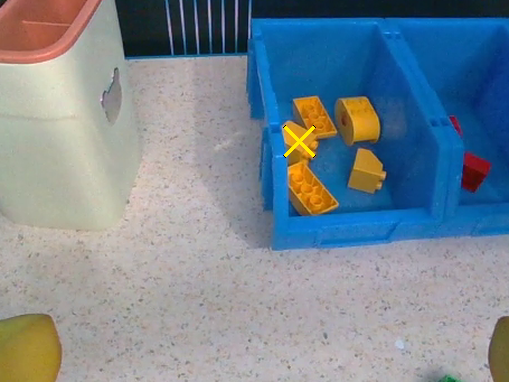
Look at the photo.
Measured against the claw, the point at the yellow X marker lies right.
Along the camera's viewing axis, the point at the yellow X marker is 18.4in out.
